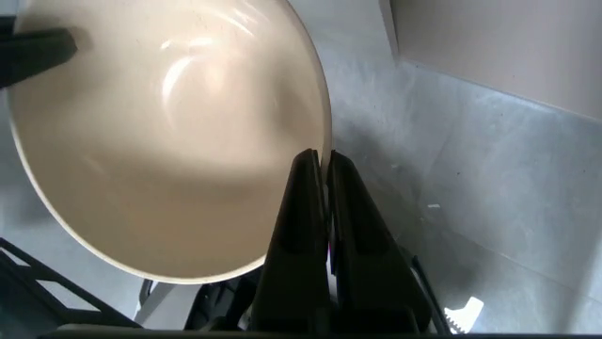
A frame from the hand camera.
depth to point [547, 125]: 507 millimeters
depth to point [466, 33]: 423 millimeters
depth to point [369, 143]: 640 millimeters
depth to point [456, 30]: 431 millimeters
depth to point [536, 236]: 544 millimeters
